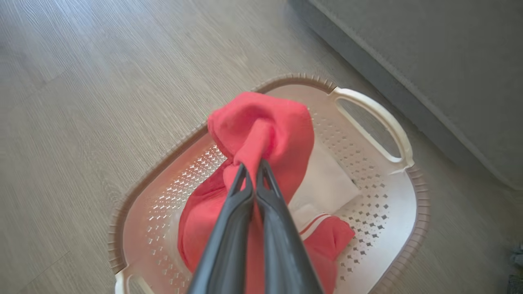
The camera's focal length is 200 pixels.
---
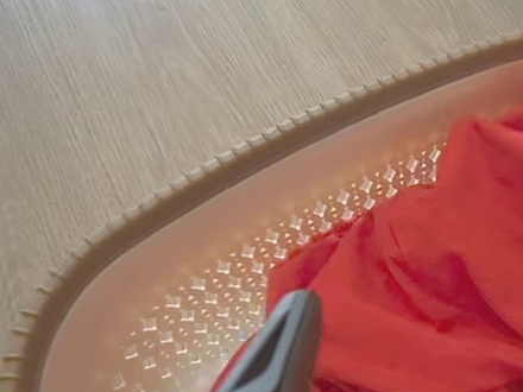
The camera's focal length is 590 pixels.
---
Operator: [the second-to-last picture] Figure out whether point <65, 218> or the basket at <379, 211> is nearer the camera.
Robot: The basket at <379, 211> sits closer.
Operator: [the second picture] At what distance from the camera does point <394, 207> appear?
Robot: About 10.1 inches from the camera.
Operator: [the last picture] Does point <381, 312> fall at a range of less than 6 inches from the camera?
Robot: No.
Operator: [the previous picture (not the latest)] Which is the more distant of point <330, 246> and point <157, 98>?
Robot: Point <157, 98>, I'd say.
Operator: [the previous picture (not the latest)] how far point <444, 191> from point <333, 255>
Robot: About 11.2 inches apart.
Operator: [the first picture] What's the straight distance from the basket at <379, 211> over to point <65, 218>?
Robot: They're about 19.6 inches apart.
